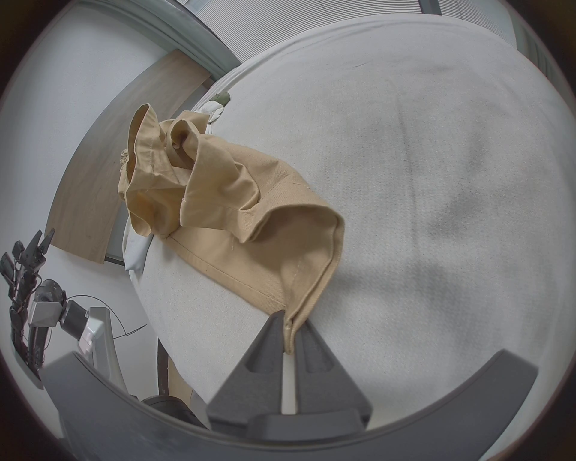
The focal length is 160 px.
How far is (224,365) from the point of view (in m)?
0.105

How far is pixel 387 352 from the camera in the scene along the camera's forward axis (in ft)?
0.191

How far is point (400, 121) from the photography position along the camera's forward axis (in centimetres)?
9.3

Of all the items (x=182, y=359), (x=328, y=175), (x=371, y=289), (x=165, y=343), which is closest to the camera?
(x=371, y=289)

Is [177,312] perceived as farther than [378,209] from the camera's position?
Yes

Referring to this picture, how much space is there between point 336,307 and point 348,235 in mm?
43

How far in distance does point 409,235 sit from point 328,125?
0.407 ft

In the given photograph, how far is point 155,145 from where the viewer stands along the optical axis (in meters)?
0.135

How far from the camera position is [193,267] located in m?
0.161

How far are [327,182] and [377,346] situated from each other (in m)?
0.110

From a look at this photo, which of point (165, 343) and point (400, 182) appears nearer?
point (400, 182)

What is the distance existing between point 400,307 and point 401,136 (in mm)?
117

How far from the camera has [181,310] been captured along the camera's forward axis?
0.516 feet

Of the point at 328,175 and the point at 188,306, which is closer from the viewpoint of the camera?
the point at 328,175

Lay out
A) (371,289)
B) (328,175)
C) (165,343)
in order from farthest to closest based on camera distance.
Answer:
1. (165,343)
2. (328,175)
3. (371,289)

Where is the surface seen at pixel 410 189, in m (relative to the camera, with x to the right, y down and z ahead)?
(0.076, -0.026, 0.079)

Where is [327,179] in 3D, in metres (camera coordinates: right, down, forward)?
(0.030, -0.039, 0.114)

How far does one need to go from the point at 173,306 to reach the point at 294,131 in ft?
0.872

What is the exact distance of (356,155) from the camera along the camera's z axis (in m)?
0.106

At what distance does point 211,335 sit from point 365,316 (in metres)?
0.136

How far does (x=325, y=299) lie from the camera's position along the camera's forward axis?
0.086 m

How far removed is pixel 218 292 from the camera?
0.131 metres

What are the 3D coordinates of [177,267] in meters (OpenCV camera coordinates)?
(-0.153, 0.050, 0.186)
